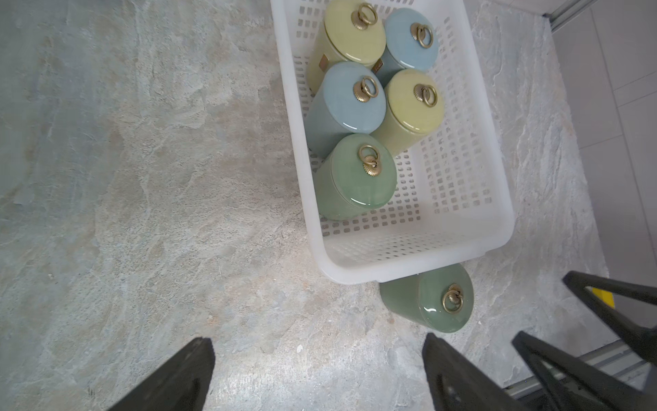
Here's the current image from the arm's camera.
(1) Which way do you shift the gripper sideways to widen the gap between it and the green canister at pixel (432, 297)?
Solution: left
(2) What lateral direction in this image must the white basket at pixel (446, 219) travel to become aligned with the gripper?
Solution: left
(3) Judging by the image, which way, down or up, should the green canister go to reach the white basket at pixel (446, 219)?
Solution: up
(4) Would the gripper fingertips undershoot the green canister given a forward move of 30 cm?
Solution: no
